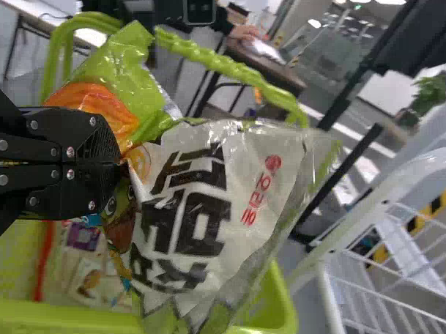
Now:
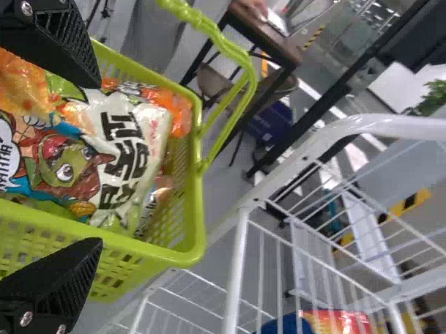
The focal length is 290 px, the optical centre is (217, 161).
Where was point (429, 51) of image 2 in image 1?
[422, 56]
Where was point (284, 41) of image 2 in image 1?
[283, 70]
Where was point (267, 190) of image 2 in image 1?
[347, 239]
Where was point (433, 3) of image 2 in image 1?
[414, 12]
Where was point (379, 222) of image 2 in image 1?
[410, 231]
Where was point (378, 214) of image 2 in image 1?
[407, 223]
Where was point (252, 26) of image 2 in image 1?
[251, 61]
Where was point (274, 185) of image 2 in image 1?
[354, 232]
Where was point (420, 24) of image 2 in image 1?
[407, 32]
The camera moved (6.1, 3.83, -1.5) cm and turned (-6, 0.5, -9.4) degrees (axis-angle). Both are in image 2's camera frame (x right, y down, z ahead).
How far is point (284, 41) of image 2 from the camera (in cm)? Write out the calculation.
Match in image 1: (283, 70)
Lens distortion: small
Corrected for the turn = (283, 70) rotated by (6, -0.5, 9.4) degrees = (300, 48)
Shift in x = 300 - 284 = 16 px
Pixels from centre = 300 - 217 = 83 px
Depth = (focal length * move right - pixels from centre * move ahead) / shift = (290 * 6.1 - 83 * (-1.5)) / 16 = (1769 - (-124.5)) / 16 = 1893.5 / 16 = 118.3 cm
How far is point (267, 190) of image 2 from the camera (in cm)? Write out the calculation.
Match in image 1: (347, 239)
Lens distortion: small
Corrected for the turn = (347, 239) rotated by (6, -0.5, 9.4) degrees = (329, 226)
Shift in x = 329 - 267 = 62 px
Pixels from centre = 329 - 217 = 112 px
Depth = (focal length * move right - pixels from centre * move ahead) / shift = (290 * 6.1 - 112 * (-1.5)) / 62 = (1769 - (-168)) / 62 = 1937 / 62 = 31.2 cm
